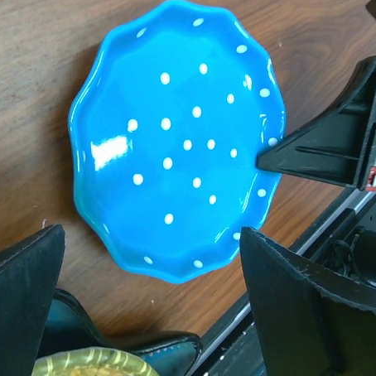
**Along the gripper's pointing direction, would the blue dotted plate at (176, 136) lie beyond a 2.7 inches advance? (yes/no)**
Yes

